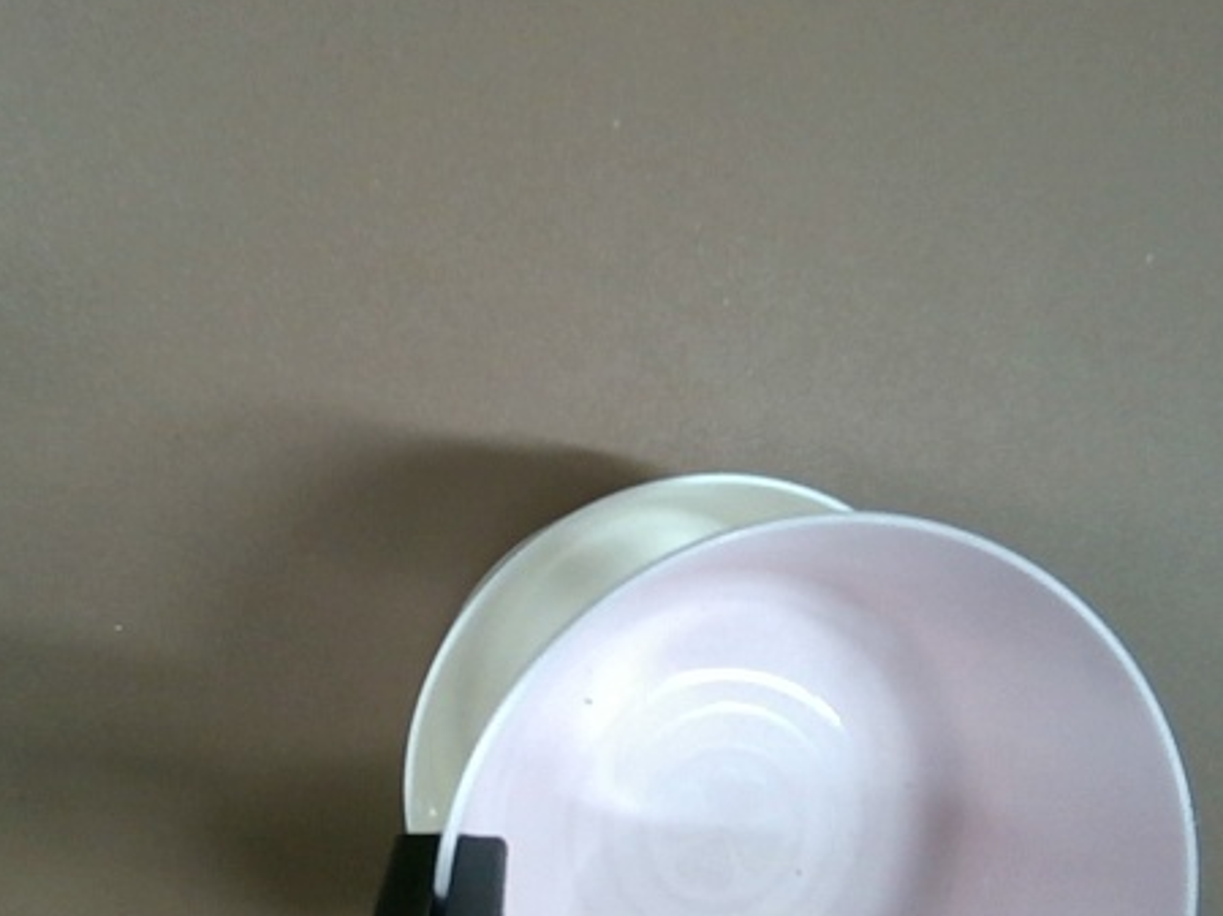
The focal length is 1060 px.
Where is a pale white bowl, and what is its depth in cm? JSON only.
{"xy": [569, 564], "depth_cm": 23.0}
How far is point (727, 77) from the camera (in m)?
0.227
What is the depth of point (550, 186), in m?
0.222
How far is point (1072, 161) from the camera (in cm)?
24.6
